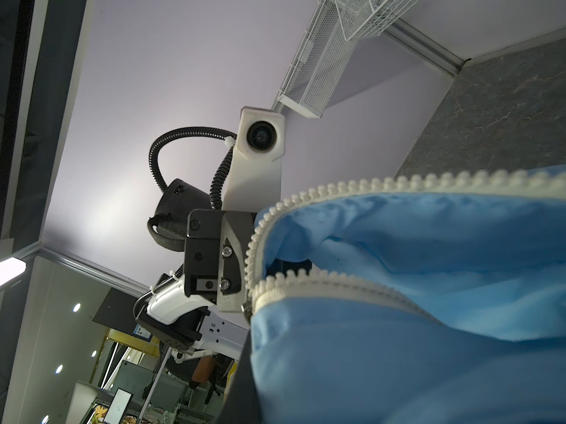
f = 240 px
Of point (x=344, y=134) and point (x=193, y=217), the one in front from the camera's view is point (x=193, y=217).
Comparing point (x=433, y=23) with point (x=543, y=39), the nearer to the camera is point (x=543, y=39).
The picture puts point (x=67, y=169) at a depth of 69.0 centimetres.
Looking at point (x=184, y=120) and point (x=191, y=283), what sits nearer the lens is point (x=191, y=283).
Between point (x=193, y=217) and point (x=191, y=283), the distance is 5.0 centimetres.
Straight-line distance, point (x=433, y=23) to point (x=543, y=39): 20.9 centimetres.
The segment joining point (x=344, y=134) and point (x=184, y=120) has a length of 46.7 centimetres.
